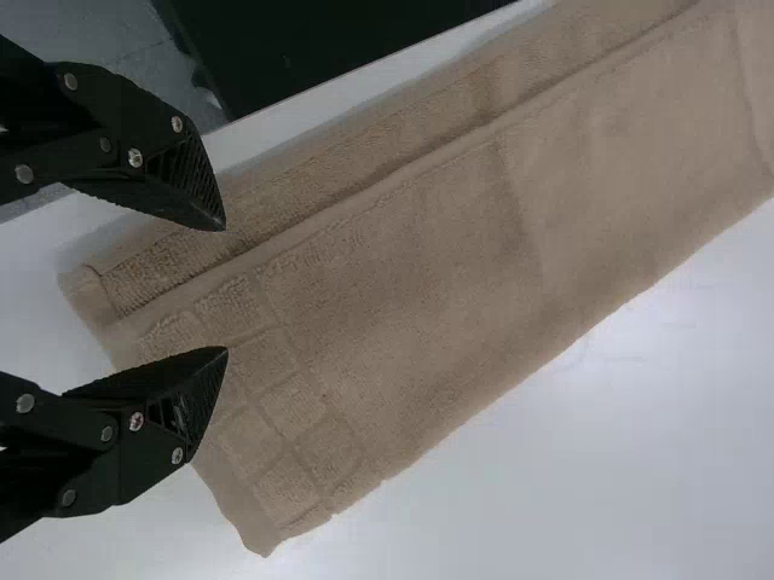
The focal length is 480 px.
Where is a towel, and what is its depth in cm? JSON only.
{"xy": [413, 256], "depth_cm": 24.8}
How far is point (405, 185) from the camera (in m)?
0.240
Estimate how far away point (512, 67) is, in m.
0.254
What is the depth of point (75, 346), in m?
0.205
